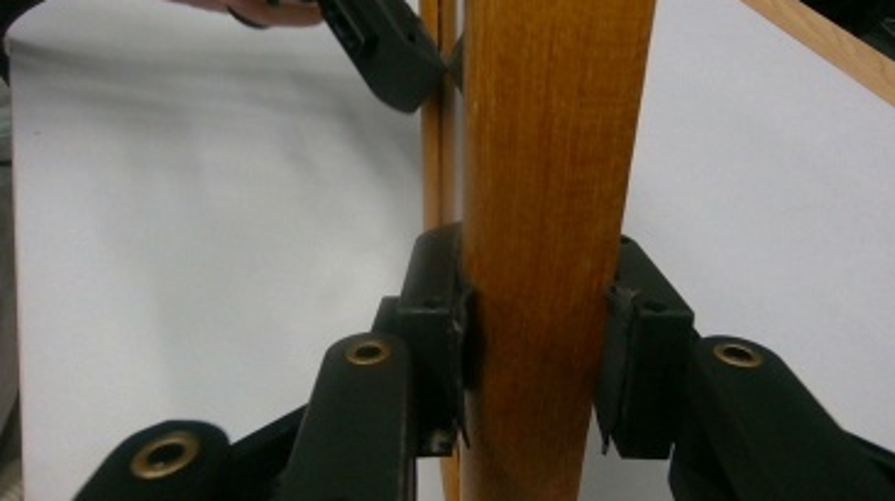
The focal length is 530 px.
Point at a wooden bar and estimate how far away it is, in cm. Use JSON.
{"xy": [558, 6], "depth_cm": 6.3}
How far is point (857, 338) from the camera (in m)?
0.243
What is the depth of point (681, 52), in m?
0.374
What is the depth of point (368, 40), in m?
0.151
